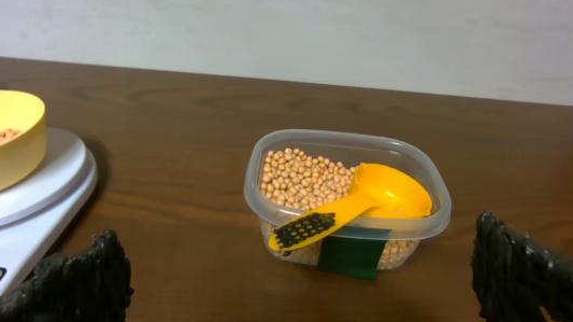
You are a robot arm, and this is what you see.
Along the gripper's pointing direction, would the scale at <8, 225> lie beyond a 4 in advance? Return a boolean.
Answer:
true
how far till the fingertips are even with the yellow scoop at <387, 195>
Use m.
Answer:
The yellow scoop at <387, 195>: 0.177 m.
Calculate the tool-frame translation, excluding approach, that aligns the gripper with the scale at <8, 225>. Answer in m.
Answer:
To center the scale at <8, 225> on the tool axis, the gripper moves 0.223 m left and 0.106 m down.
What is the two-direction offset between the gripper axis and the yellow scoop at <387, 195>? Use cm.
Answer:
The sideways and vertical offset from the gripper's axis to the yellow scoop at <387, 195> is 8.1 cm right and 9.8 cm down.
